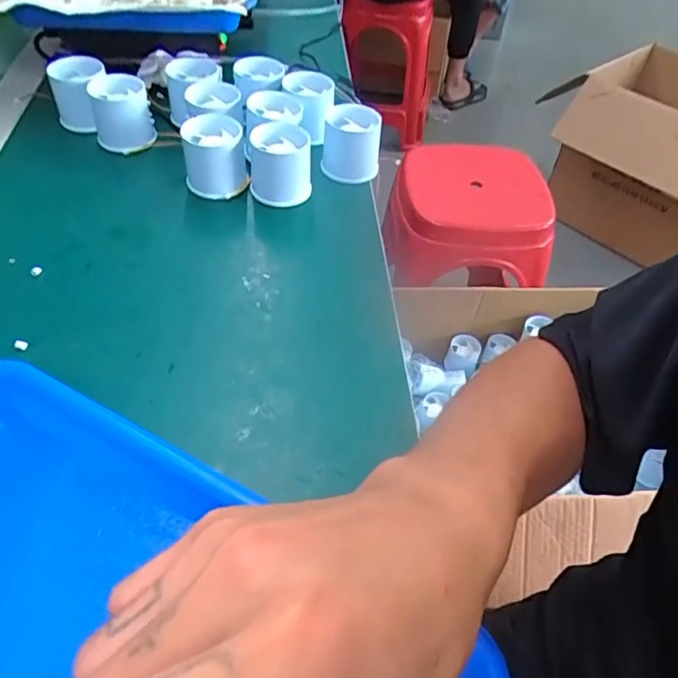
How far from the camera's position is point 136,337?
38.6cm

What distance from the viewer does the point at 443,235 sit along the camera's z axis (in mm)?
934

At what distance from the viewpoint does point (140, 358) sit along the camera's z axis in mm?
376

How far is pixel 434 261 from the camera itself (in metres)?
0.998

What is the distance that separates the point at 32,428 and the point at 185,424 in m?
0.083

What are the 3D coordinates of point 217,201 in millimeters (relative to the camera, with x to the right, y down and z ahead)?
(-109, -123, 497)

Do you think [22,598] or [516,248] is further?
[516,248]

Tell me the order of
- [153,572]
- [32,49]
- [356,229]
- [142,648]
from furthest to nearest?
[32,49] → [356,229] → [153,572] → [142,648]

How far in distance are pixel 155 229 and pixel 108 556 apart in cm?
27.2

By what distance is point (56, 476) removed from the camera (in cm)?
30.2

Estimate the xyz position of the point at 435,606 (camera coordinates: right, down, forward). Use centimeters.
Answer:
(2.6, 7.2, 15.0)

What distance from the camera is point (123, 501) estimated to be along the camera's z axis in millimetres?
295

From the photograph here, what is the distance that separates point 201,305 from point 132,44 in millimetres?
368

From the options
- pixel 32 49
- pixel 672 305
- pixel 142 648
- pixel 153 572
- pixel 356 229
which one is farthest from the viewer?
pixel 32 49

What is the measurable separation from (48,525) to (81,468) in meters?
0.032

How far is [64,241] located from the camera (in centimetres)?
44.5

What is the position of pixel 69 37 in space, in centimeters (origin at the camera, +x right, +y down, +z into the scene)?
(-29.1, -32.7, 60.2)

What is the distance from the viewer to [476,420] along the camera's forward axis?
0.255m

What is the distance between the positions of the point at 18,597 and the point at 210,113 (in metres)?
0.398

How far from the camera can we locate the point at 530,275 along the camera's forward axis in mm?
1022

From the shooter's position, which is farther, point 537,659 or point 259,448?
point 537,659

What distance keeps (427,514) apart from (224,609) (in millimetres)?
74

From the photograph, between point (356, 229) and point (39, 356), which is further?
point (356, 229)
